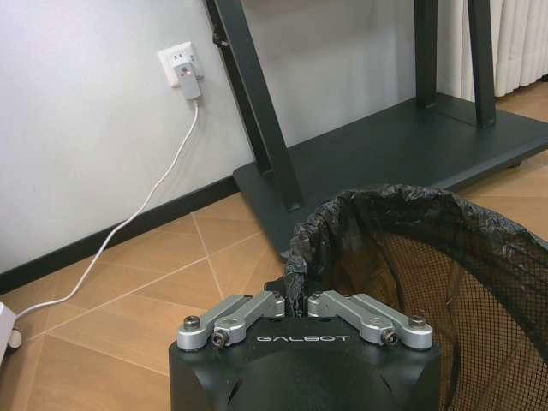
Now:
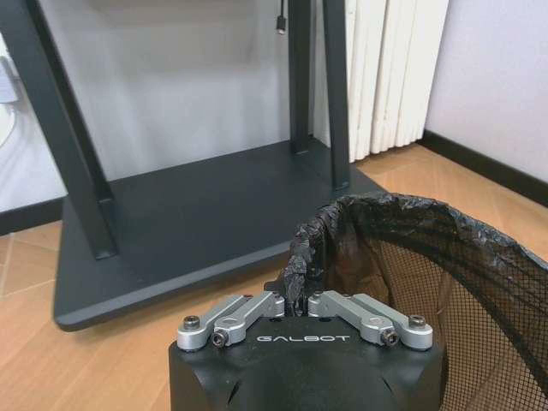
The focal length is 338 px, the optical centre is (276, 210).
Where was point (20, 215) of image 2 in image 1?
[197, 196]
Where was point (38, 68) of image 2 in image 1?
[250, 53]
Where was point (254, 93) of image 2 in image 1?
[376, 59]
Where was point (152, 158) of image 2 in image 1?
[293, 134]
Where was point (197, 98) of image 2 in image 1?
[328, 72]
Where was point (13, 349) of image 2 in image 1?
[239, 288]
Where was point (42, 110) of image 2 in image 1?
[252, 87]
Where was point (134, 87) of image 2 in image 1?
[278, 71]
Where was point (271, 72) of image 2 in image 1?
[390, 36]
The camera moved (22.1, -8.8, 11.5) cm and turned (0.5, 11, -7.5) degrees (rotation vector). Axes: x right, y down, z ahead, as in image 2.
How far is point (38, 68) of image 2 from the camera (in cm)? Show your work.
In image 1: (250, 53)
Lens distortion: small
Without the rotation = (250, 53) rotated by (-0.5, -11, 7.5) degrees = (205, 46)
Parallax in x = 205 − 38 = 167 px
Pixels from centre = 205 − 276 = -71 px
Depth = (focal length × move right − pixels from centre × move ahead) ÷ parallax = (338 × 22.1 − (-71) × 11.5) ÷ 167 = (7469.8 − (-816.5)) ÷ 167 = 8286.3 ÷ 167 = 49.6 cm
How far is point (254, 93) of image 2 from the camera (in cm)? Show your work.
In image 1: (376, 59)
Lens distortion: small
Without the rotation = (376, 59) rotated by (-0.5, -11, 7.5) degrees = (326, 78)
Parallax in x = 326 − 254 = 72 px
Pixels from centre = 326 − 276 = 50 px
Depth = (focal length × move right − pixels from centre × move ahead) ÷ parallax = (338 × 22.1 − 50 × 11.5) ÷ 72 = (7469.8 − 575) ÷ 72 = 6894.8 ÷ 72 = 95.8 cm
